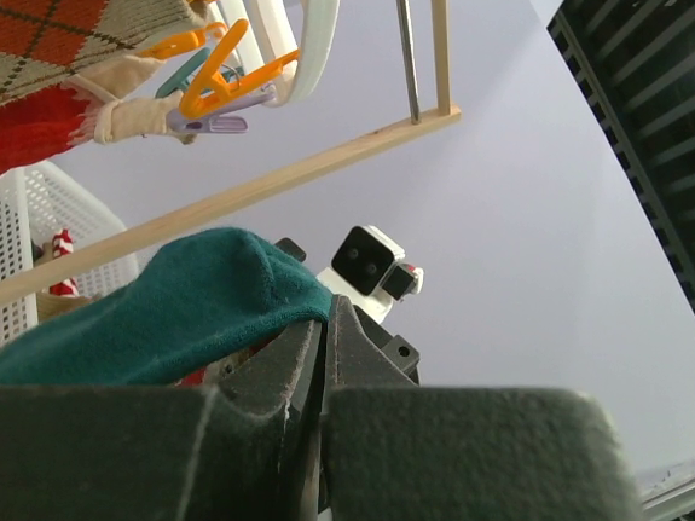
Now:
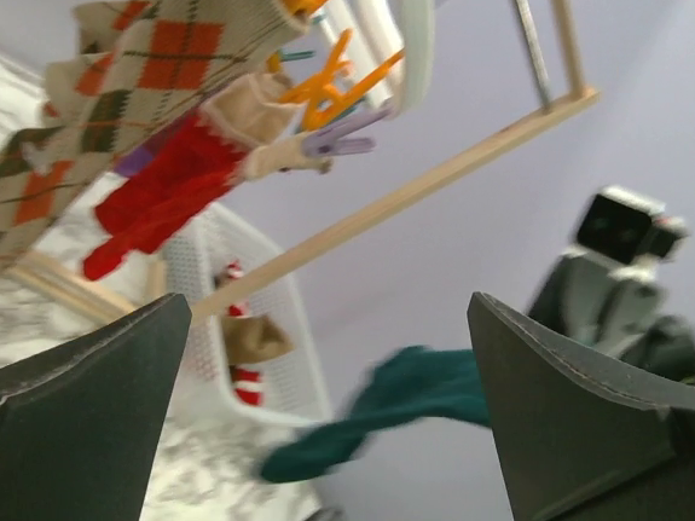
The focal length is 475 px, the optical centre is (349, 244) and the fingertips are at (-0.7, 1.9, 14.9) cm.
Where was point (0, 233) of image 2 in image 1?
out of view
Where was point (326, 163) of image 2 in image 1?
[191, 135]
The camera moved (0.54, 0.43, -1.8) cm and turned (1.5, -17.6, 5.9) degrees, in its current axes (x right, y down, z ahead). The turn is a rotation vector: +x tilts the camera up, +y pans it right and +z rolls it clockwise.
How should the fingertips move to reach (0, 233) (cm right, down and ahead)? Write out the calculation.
Same point in image 1: out of view, so can't triangulate
Depth by eye ≈ 25.5 cm
Right of the camera ≈ -19.0 cm
Down from the camera ≈ -0.6 cm
Offset = (right, down, depth) - fingertips = (-19.0, -0.6, 25.5) - (-0.7, 1.9, 14.9) = (-18.3, -2.5, 10.6) cm
Between the fingers? no
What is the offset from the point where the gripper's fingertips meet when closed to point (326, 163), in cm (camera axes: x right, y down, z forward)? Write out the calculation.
Same point in image 1: (191, 135)
Lens distortion: small
Corrected for the turn = (191, 135) rotated by (-1.5, 17.6, -5.9) degrees = (334, 162)
Shift in x = 334 - 326 = 8 px, too small to triangulate
Depth by eye ≈ 39.7 cm
Right of the camera = (x - centre x) · depth / focal length = (326 - 349) · 39.7 / 475 = -1.9 cm
Down from the camera = (y - centre y) · depth / focal length = (163 - 244) · 39.7 / 475 = -6.8 cm
Offset = (right, down, depth) - fingertips = (-1.9, -6.8, 39.7) - (-0.7, 1.9, 14.9) = (-1.2, -8.7, 24.8) cm
Between the fingers? no
